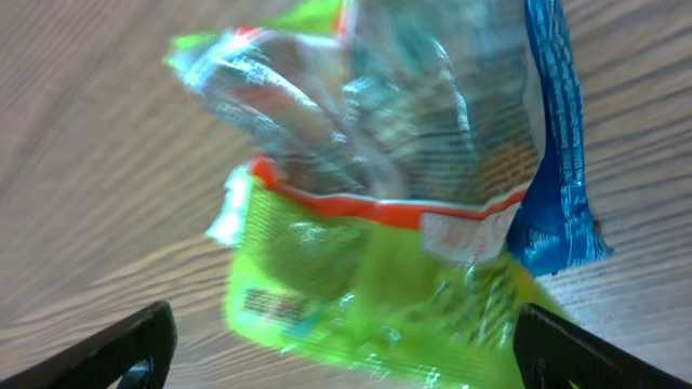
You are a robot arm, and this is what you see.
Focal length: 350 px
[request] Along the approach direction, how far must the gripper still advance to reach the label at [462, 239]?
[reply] I'd say 1.6 in.
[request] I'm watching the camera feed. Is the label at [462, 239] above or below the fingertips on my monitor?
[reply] In the shot, the label at [462, 239] is above the fingertips.
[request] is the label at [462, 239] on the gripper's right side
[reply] Yes.
